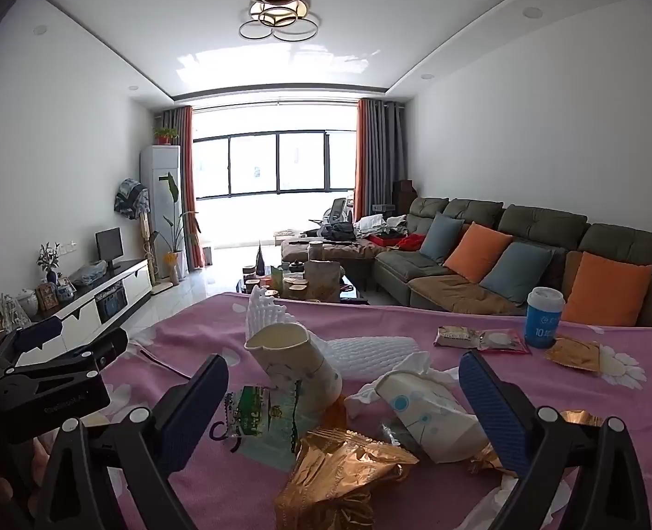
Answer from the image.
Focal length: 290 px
1. which is nearer, the spot at pixel (x=256, y=175) or the spot at pixel (x=419, y=84)
Reply in plain English.
The spot at pixel (x=419, y=84) is closest.
2. The spot at pixel (x=256, y=175) and the spot at pixel (x=208, y=150): distance? Use meters. Reply in plain English.
Estimated: 1.03 metres.
3. Next: the spot at pixel (x=336, y=445) or the spot at pixel (x=159, y=325), which is closer to the camera? Reply in plain English.
The spot at pixel (x=336, y=445) is nearer the lens.
4. Say the depth of the spot at pixel (x=121, y=367). Use meters. Reply in plain English.
About 0.27 metres.
5. Say the depth of the spot at pixel (x=208, y=150). Use meters. Reply in plain English.
About 4.54 metres.
6. distance from camera to the spot at pixel (x=368, y=214)? Use meters. Reply in plain English.
I'd say 3.80 metres.
7. How far off is the spot at pixel (x=336, y=445) from the spot at pixel (x=419, y=84)? Use meters. Reply in plain English.
Just about 3.69 metres.
8. how far apart the spot at pixel (x=159, y=325) and the spot at pixel (x=368, y=214)
Use meters. Reply in plain English.
Straight line: 3.60 metres.
